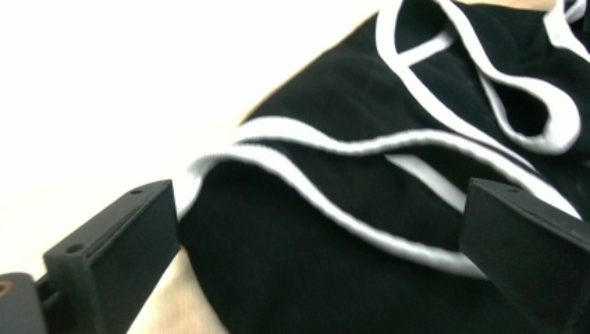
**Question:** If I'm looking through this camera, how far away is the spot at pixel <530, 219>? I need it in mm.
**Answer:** Approximately 69 mm.

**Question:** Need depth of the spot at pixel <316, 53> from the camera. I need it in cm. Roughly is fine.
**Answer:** Estimated at 20 cm.

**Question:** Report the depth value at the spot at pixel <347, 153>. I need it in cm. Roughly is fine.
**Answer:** The camera is 14 cm from the spot at pixel <347, 153>.

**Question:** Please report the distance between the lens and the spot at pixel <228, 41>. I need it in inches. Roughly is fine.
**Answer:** Close to 8 in.

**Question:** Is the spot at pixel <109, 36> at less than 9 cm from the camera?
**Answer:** no

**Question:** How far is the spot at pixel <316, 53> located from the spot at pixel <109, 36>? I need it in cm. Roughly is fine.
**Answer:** It's about 13 cm.

